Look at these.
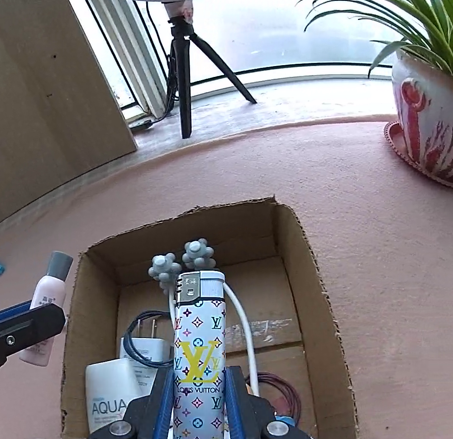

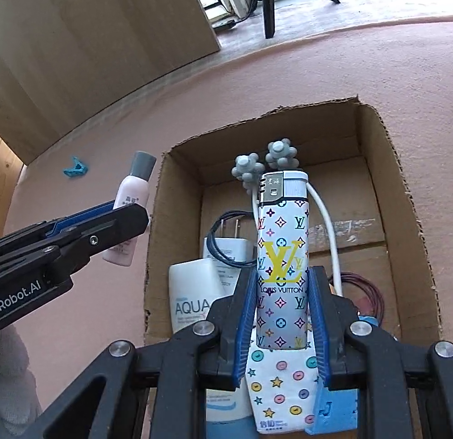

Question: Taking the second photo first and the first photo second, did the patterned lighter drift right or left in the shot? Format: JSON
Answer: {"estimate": "left"}

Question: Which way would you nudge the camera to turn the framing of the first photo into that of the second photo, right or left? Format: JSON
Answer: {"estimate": "left"}

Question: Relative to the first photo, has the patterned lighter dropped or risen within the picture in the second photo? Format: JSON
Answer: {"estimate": "risen"}

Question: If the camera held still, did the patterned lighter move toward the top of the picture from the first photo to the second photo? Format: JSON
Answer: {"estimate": "yes"}

